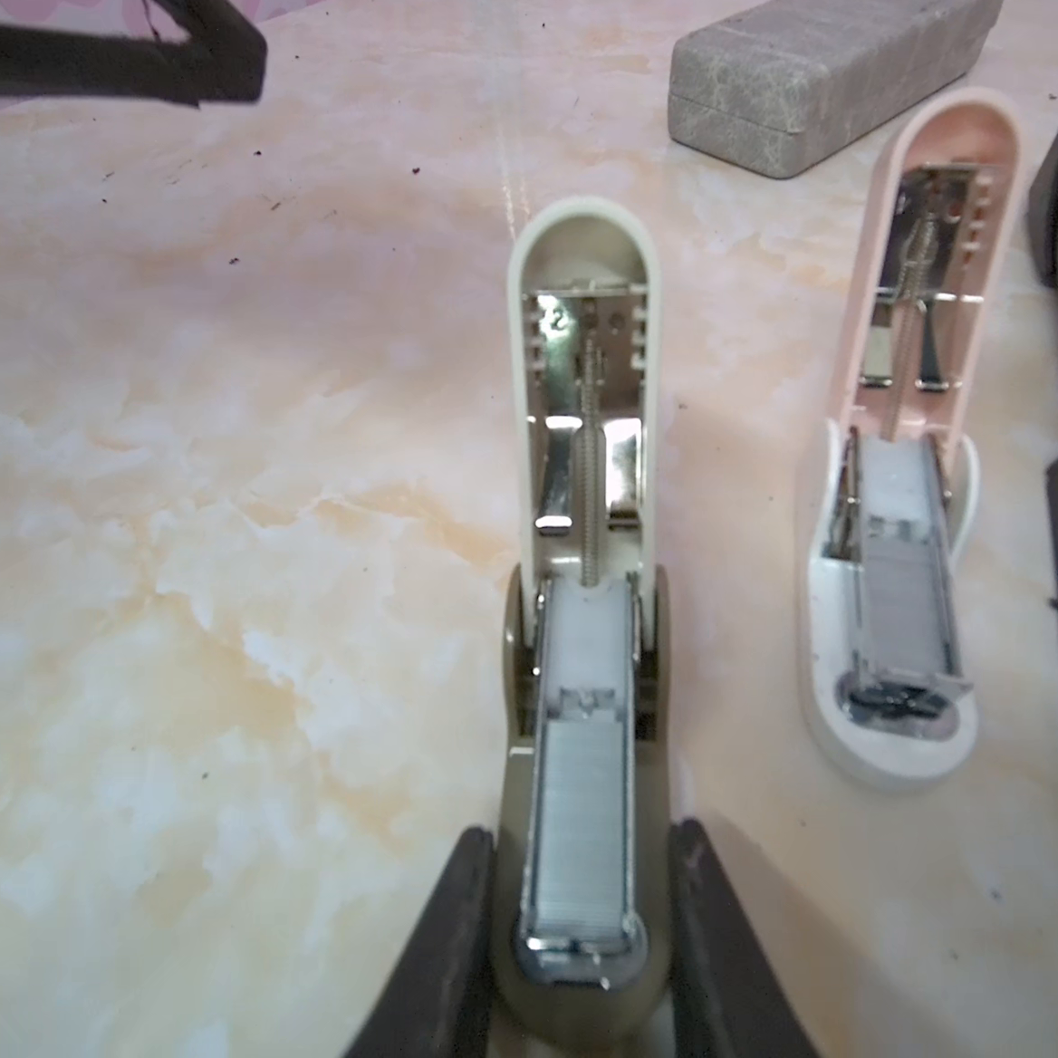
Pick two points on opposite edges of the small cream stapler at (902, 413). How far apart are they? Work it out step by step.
Real size ≈ 10.8 cm
Edge pixels: (874, 784), (926, 102)
Apparent size = √((926 - 874)² + (784 - 102)²) = 684 px
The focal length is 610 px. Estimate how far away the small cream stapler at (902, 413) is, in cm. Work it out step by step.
Distance from the camera = focal length × real size / apparent size = 610 × 10.8 / 684 = 9.6 cm
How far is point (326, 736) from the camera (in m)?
0.115
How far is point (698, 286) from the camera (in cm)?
19.8
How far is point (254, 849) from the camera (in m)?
0.104
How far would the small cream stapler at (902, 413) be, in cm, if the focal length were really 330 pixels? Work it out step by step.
Distance from the camera = focal length × real size / apparent size = 330 × 10.8 / 684 = 5.2 cm
